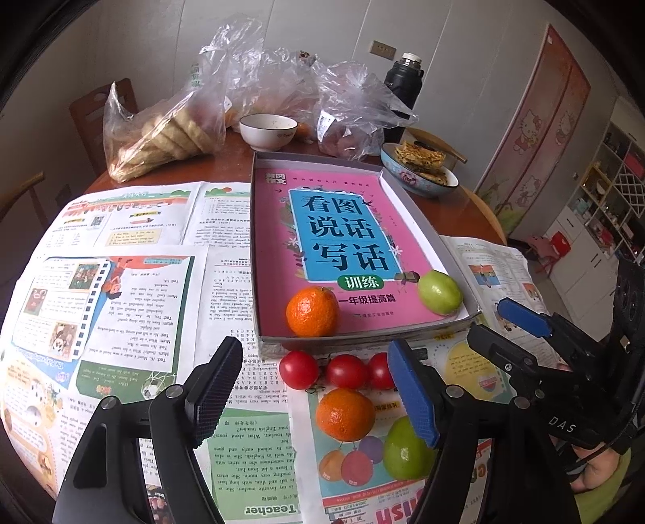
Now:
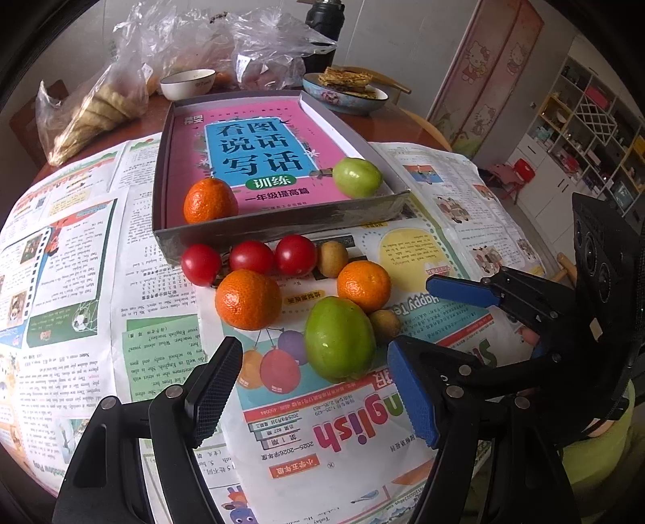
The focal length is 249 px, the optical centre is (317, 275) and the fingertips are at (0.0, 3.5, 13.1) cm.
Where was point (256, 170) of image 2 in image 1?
[347, 265]
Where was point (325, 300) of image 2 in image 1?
[406, 418]
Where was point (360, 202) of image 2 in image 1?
[442, 324]
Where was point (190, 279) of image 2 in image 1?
[288, 384]
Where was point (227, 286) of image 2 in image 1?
[330, 403]
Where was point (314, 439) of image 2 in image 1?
[375, 519]
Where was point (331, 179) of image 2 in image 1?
[414, 287]
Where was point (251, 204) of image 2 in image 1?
[345, 308]
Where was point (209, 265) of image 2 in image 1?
[307, 372]
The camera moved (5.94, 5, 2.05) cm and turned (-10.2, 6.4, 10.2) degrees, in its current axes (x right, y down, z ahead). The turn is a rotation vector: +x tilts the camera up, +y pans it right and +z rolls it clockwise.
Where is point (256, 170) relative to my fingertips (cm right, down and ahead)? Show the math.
In image 1: (347, 265)
Lens distortion: too large to triangulate
Depth ≈ 24.1 cm
Right of the camera ≈ -6.4 cm
Down from the camera ≈ -11.1 cm
Offset = (right, down, depth) - fingertips = (-6.4, -11.1, 24.1) - (0.0, 3.5, 13.1) = (-6.4, -14.6, 11.0) cm
Between the fingers? no
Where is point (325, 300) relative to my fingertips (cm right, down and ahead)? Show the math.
In image 1: (406, 418)
Lens distortion: too large to triangulate
Depth ≈ 15.2 cm
Right of the camera = (x - centre x) · depth / focal length = (325 - 317) · 15.2 / 249 = 0.5 cm
Down from the camera = (y - centre y) · depth / focal length = (300 - 275) · 15.2 / 249 = 1.5 cm
Offset = (right, down, depth) - fingertips = (0.5, 1.5, 15.2) - (0.0, 3.5, 13.1) = (0.5, -2.0, 2.1) cm
Between the fingers? no
